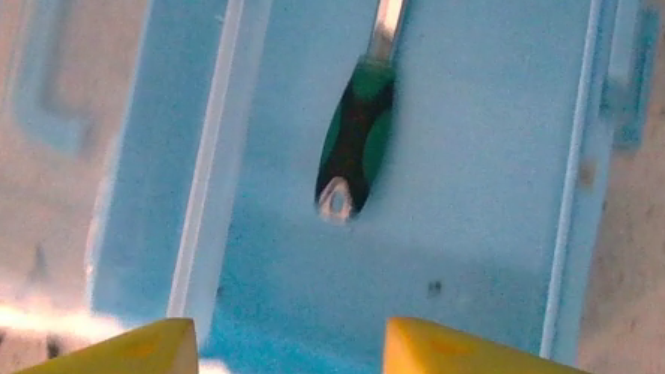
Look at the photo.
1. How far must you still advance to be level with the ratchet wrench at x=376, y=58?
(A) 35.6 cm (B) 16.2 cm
(B)
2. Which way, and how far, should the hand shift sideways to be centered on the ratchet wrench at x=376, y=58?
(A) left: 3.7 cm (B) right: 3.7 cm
(B)
